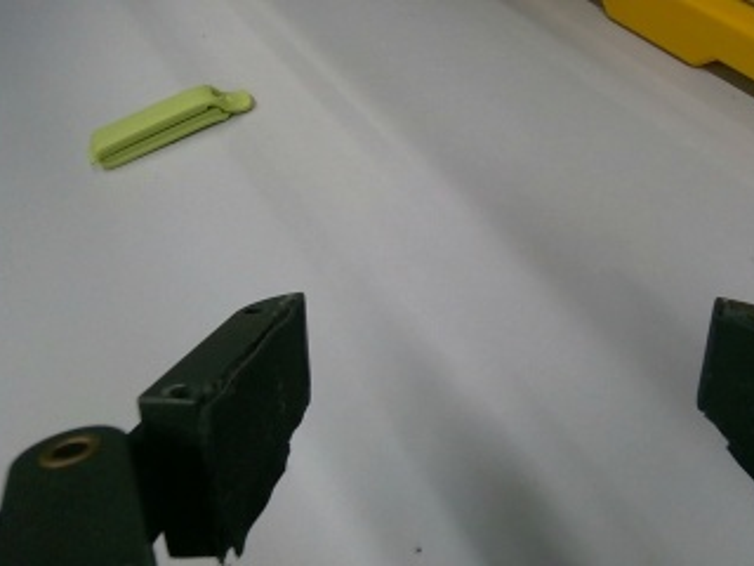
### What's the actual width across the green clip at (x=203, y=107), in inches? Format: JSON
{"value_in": 0.6}

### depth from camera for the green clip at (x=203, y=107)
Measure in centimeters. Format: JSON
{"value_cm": 21.1}

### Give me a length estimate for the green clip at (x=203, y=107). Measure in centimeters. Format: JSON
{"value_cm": 6.5}

